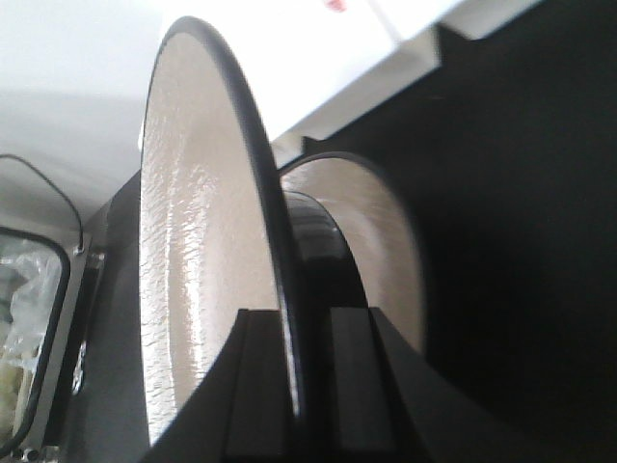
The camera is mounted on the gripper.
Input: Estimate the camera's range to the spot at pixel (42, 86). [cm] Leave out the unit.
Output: 76.0
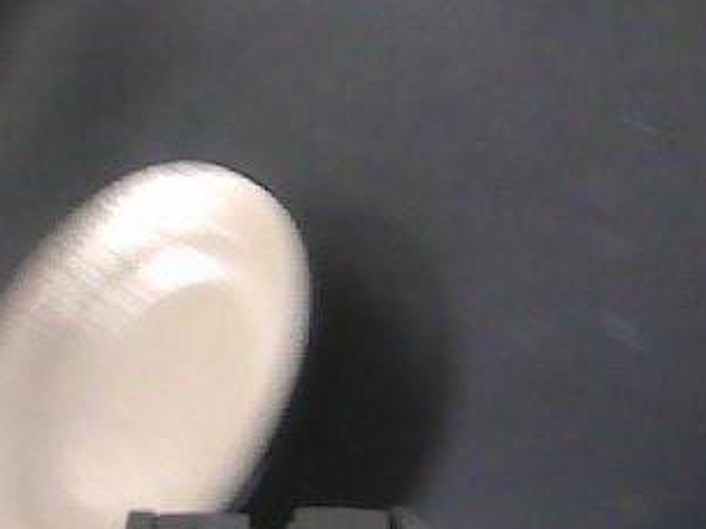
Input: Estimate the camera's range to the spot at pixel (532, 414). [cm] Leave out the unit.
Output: 42.6
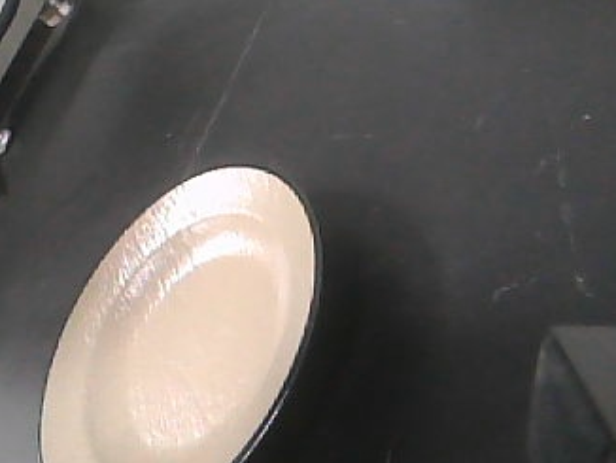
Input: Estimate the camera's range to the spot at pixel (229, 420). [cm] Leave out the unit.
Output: 48.6
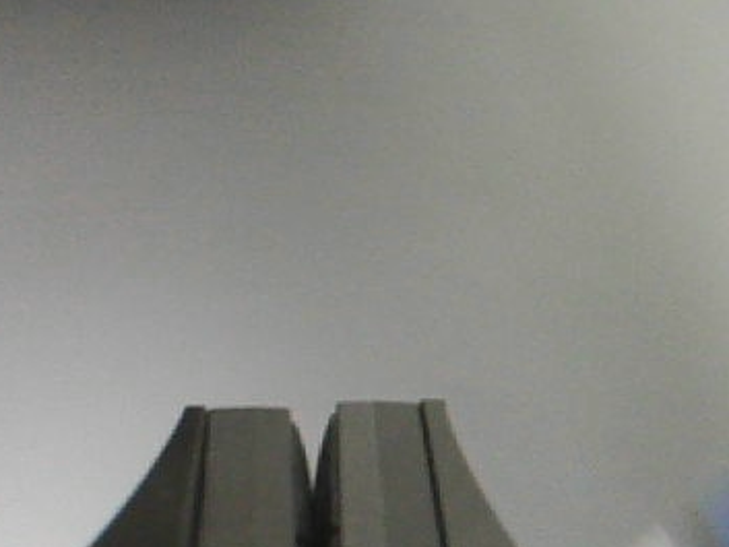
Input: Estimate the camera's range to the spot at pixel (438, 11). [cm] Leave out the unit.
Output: 37.6
